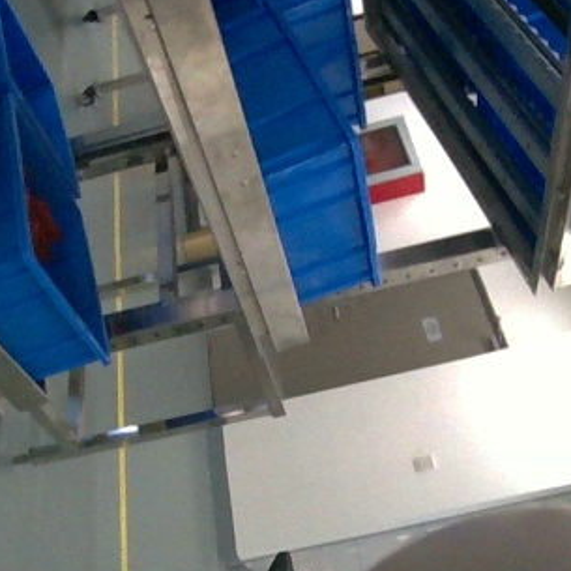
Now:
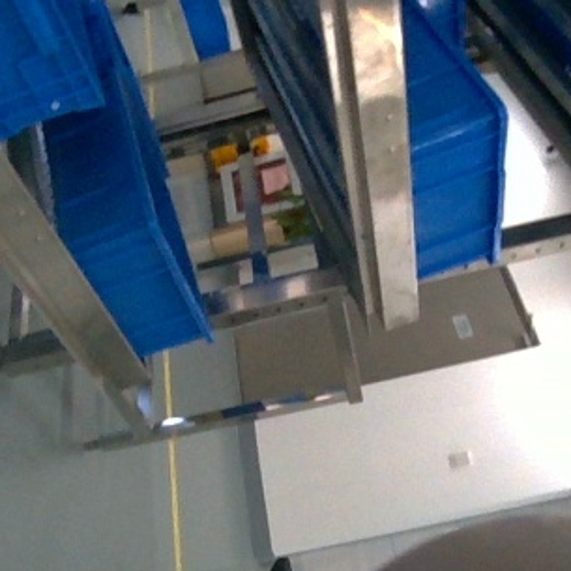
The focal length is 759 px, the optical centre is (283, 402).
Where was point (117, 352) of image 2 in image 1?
[10, 376]
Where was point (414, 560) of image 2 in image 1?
on the gripper
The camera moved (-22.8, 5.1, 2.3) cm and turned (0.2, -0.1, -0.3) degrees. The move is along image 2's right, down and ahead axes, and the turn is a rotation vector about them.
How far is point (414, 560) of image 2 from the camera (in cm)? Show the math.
Match in image 1: it moves with the camera, so can't triangulate
Depth ≈ 8.7 cm
